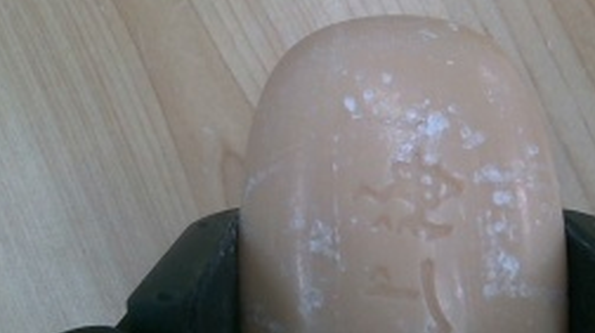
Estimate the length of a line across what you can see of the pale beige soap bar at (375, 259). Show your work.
True size ≈ 5.3 cm
Endpoints: (242, 259), (565, 259)
Size in the image = 565 − 242 = 323 px
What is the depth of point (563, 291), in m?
0.086
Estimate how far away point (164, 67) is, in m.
0.143
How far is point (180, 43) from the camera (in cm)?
14.4
